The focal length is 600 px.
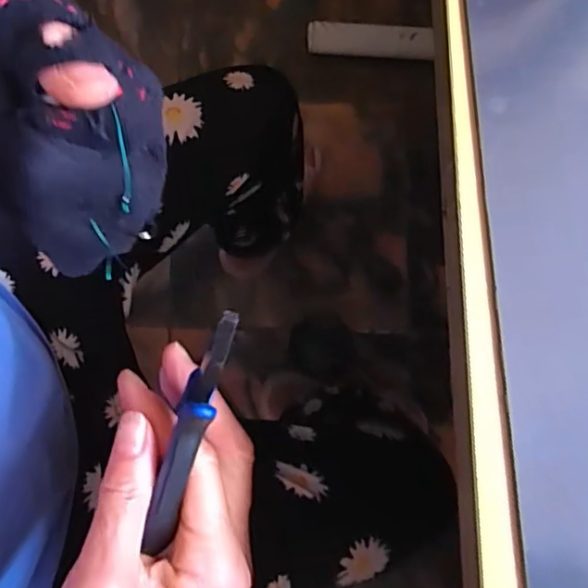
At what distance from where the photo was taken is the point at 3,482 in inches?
13.51

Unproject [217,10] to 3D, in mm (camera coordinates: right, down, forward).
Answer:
(-149, -546, 1075)

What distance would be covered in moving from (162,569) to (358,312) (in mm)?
811

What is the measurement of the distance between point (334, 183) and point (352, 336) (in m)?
0.28

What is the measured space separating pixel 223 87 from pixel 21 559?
1.284ft

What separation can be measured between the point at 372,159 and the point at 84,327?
70.8 cm

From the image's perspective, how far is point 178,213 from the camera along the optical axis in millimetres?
537

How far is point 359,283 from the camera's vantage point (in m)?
1.05

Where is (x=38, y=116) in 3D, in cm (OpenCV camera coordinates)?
(-8.6, -5.9, 18.5)

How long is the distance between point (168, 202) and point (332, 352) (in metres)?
0.50

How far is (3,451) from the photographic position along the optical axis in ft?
1.13

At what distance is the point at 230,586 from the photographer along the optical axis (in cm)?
24.3

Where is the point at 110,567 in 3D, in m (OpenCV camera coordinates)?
(-0.069, 0.099, 0.228)

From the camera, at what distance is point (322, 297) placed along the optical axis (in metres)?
1.03

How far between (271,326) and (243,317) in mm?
53

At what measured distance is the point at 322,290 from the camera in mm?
1041

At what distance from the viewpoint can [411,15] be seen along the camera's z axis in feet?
3.44

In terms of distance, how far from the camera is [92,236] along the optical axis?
211 millimetres
